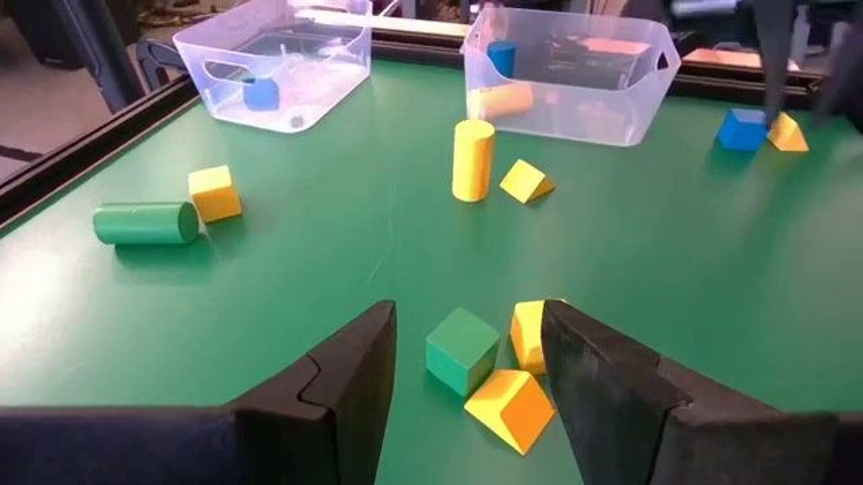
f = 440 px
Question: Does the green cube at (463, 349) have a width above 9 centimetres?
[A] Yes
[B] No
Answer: [B] No

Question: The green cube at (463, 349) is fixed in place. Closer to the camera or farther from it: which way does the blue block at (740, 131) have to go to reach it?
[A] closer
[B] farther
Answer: [A] closer

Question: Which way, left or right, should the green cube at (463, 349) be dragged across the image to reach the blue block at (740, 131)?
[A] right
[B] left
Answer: [A] right

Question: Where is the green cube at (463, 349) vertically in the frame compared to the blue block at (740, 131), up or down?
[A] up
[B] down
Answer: [B] down

